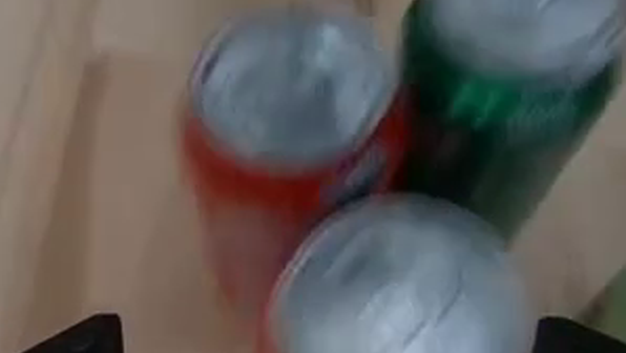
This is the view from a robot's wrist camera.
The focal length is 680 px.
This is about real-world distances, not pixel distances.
Find the distance between the point at (x=267, y=1) and the point at (x=440, y=318). -> ~25.4 cm
Find the distance between the point at (x=150, y=343) and the point at (x=17, y=351). -> ~5.4 cm
Find the distance between the point at (x=431, y=57) and the point at (x=576, y=104). -> ~4.1 cm
Next: the point at (x=440, y=318) or the point at (x=17, y=351), which is closer to the camera? -> Pretty sure it's the point at (x=440, y=318).
